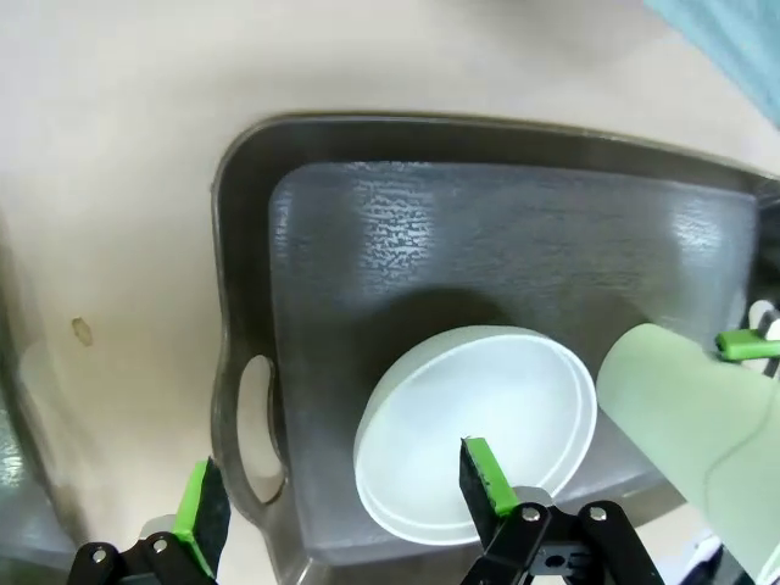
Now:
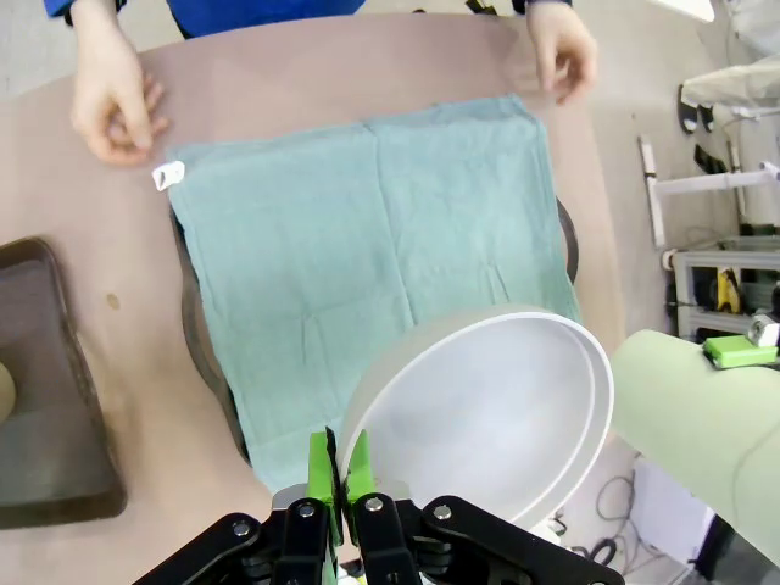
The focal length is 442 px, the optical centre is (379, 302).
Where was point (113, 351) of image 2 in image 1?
[82, 411]
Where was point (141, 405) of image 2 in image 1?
[127, 492]
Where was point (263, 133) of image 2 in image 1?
[443, 57]
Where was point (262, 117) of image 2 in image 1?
[446, 25]
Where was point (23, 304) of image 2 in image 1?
out of view
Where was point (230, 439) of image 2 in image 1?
[264, 551]
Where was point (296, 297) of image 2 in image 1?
hidden
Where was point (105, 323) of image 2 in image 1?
[67, 365]
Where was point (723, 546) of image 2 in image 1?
out of view
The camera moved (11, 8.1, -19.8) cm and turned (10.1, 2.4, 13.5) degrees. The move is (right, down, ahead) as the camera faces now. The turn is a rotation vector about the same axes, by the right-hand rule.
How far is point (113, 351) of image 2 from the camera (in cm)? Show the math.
Same point in image 1: (82, 411)
Lens distortion: too large to triangulate
Estimated depth: about 37.2 cm
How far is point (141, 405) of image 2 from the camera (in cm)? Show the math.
Same point in image 1: (127, 492)
Lens distortion: too large to triangulate
Estimated depth: about 38.5 cm
